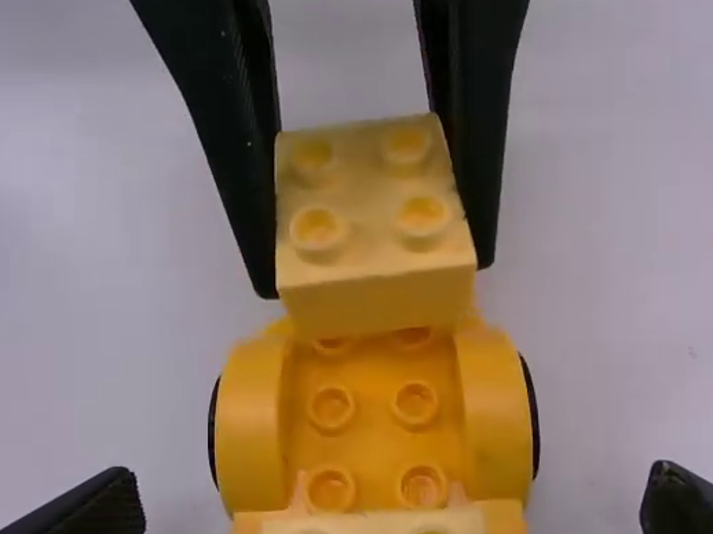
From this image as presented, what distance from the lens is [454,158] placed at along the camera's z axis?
0.090 metres

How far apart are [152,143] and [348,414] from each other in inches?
5.69

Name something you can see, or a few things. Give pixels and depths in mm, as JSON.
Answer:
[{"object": "pinched block", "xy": [372, 194], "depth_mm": 93}]

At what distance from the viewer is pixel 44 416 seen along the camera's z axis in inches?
5.27

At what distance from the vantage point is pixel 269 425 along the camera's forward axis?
8.9 cm

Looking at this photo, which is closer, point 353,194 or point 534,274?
point 353,194

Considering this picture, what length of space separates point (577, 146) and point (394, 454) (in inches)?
5.22

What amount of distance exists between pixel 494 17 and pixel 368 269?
42 millimetres

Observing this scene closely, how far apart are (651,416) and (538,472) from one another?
0.031 metres

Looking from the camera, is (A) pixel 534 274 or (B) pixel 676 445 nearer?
(B) pixel 676 445

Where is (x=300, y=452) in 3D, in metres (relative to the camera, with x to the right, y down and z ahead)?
(-0.010, 0.033, 0.096)

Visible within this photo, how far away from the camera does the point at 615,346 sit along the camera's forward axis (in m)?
0.131

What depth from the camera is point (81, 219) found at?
17.8 cm

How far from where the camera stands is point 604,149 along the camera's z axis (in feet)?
0.588

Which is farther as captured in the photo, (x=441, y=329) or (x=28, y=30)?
(x=28, y=30)

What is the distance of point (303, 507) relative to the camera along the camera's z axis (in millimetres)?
89

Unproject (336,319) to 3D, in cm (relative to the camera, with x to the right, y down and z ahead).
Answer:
(-0.3, 0.9, 9.4)

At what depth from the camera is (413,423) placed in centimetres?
9.5
